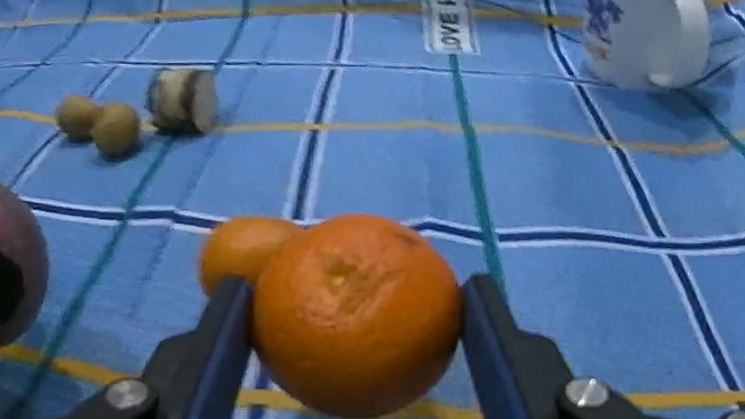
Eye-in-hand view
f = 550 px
[request] Let me know the depth of the orange located at <357, 304>. (Unit: millimetres) Return JSON.
[reply] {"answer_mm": 103}
[request] Planning a pinch grasp on the orange located at <357, 304>: how wide is it, in millimetres? Return JSON.
[reply] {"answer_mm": 43}
